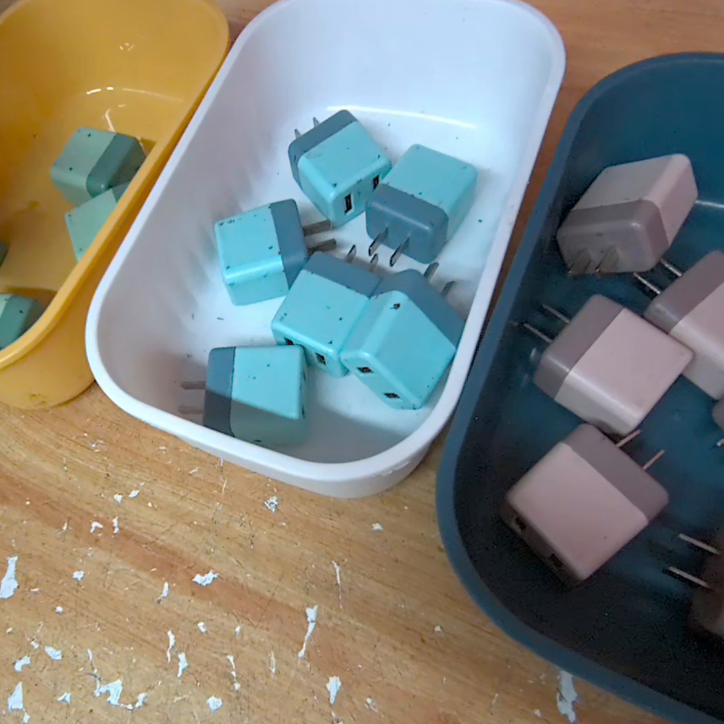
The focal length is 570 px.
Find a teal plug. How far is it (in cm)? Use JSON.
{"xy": [337, 160], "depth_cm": 30.4}
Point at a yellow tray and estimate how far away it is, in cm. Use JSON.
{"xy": [95, 54], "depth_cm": 38.6}
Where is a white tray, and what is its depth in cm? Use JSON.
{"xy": [445, 64], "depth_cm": 29.8}
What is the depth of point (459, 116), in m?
0.315
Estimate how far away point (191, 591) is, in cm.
26.4
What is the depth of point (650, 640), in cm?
21.9
